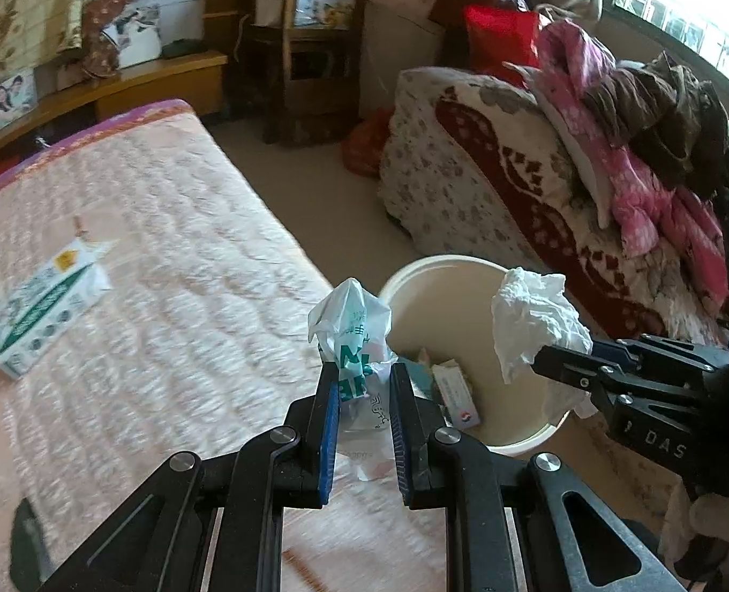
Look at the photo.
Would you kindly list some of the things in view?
A bed, a bin, clothes, crumpled wrappers and grippers
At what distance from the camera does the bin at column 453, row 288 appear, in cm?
approximately 45.7 centimeters
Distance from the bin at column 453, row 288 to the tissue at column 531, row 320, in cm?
approximately 30.7 centimeters
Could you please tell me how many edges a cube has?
Twelve edges
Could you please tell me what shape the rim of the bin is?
Round
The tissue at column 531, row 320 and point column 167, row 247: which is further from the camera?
point column 167, row 247
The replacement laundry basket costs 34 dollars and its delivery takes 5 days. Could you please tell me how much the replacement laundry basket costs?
The replacement laundry basket costs 34 dollars.
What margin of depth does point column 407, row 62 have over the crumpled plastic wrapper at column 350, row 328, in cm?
approximately 110.7 centimeters
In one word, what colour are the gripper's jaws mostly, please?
Black
